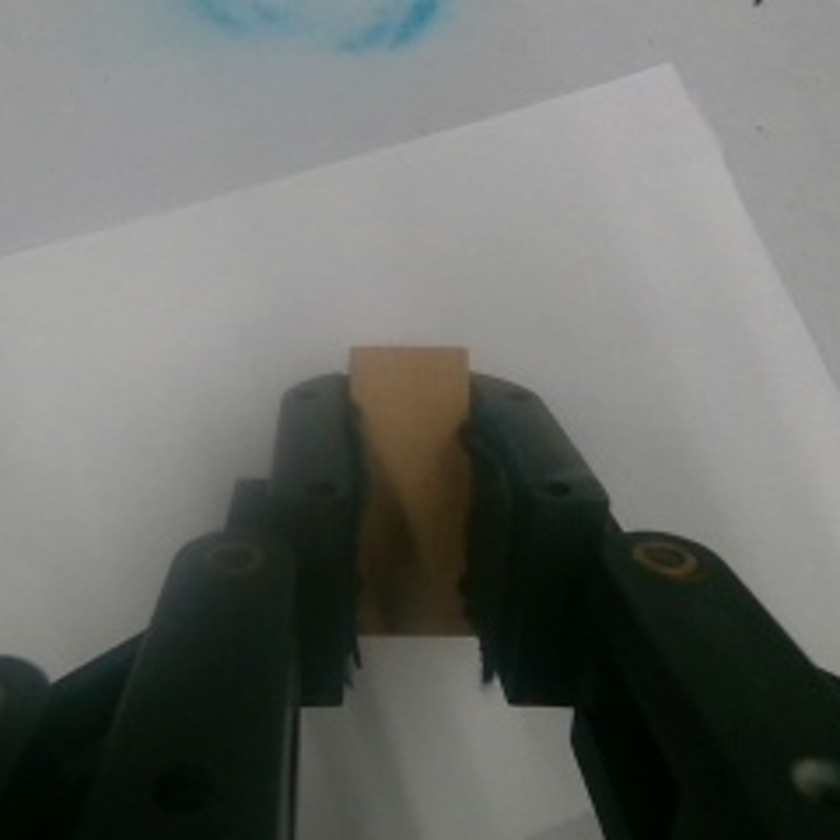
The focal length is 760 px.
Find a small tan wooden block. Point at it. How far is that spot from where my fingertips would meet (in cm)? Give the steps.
Where the fingertips would meet: at (401, 464), depth: about 11.2 cm
Small tan wooden block: at (407, 481), depth: about 9.2 cm
Ahead = object depth - fingertip depth = 9.2 - 11.2 = -2.0 cm
Right of the fingertips: about -0.1 cm
Down from the fingertips: about 0.1 cm
Distance = sqrt(ahead^2 + right^2 + down^2) = sqrt((-2.0)^2 + (-0.1)^2 + 0.1^2) = 2.0 cm
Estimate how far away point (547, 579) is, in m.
0.076
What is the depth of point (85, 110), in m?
0.124
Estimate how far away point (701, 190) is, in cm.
12.9
